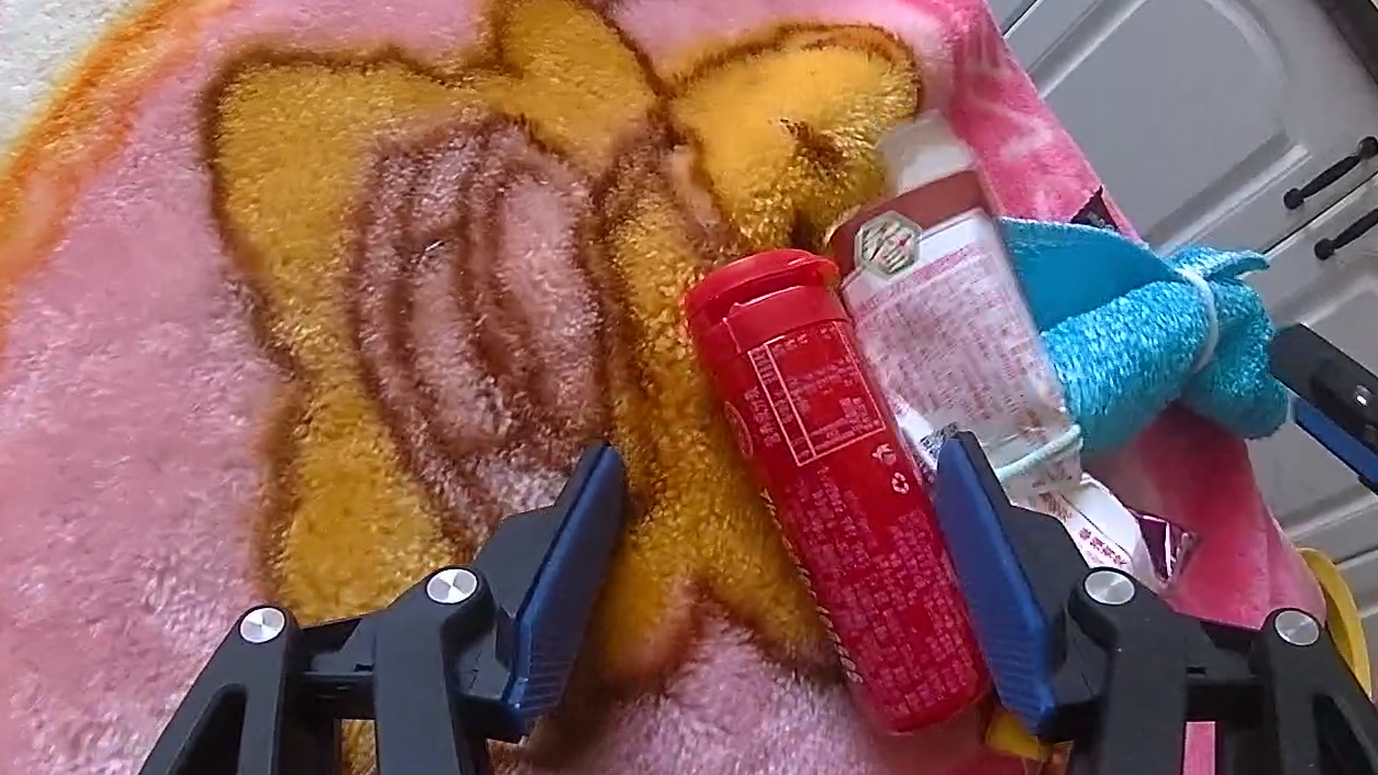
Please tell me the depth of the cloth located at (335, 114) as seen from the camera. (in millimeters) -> About 121 mm from the camera.
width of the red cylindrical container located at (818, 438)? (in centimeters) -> Best guess: 2.5 cm.
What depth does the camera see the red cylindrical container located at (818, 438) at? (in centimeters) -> About 10.9 cm.
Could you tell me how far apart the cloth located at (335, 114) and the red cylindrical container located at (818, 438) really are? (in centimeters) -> Around 12.1 cm.
